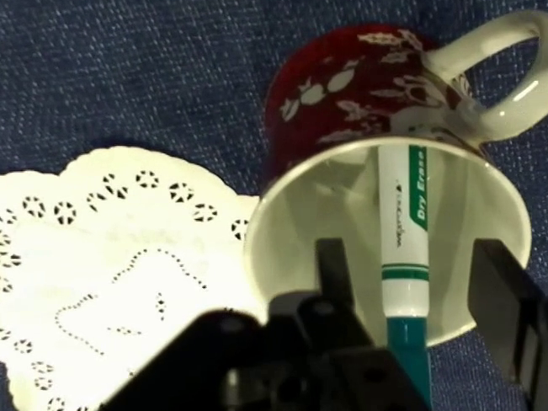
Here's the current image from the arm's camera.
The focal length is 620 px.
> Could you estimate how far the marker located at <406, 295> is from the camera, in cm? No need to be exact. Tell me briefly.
Roughly 21 cm from the viewpoint.
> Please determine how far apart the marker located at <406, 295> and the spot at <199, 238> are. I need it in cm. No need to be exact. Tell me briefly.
Looks like 13 cm.
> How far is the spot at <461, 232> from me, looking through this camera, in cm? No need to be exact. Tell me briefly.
Depth: 22 cm.
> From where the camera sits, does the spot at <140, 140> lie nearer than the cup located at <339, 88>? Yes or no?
no
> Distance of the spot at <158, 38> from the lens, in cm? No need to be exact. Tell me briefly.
Roughly 25 cm from the viewpoint.
